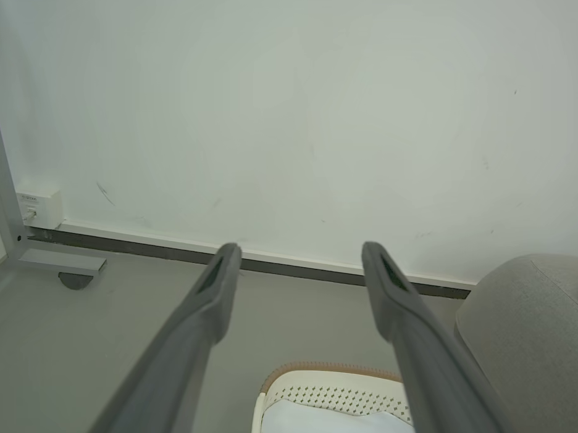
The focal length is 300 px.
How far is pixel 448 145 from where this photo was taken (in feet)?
2.277

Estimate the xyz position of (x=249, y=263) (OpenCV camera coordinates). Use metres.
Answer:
(-0.107, 0.130, 0.829)

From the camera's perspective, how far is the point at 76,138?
655 mm

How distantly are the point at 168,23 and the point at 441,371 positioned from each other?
68.5cm

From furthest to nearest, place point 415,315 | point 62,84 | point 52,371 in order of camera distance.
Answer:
point 62,84 → point 52,371 → point 415,315

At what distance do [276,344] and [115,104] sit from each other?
2.020ft

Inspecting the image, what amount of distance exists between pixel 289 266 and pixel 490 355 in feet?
1.639

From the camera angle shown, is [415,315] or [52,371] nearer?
[415,315]

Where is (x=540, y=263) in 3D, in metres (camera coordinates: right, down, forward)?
(0.489, 0.090, 0.555)

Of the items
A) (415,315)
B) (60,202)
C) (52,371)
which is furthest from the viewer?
(60,202)

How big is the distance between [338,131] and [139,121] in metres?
0.427

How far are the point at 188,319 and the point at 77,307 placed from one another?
2.358 feet

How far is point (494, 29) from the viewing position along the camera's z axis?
1.900 feet

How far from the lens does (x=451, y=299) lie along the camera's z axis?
922 millimetres

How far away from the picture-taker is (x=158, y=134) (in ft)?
2.155

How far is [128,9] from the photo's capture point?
54.8 cm

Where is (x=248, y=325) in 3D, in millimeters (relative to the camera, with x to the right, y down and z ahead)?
(-93, 254, 688)

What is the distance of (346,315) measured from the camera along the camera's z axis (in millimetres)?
776

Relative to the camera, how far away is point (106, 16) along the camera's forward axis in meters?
0.551

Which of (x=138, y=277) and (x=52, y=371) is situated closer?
(x=52, y=371)

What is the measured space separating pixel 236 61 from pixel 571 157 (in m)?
0.831

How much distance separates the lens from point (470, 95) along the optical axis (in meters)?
0.640

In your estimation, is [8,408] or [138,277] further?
[138,277]
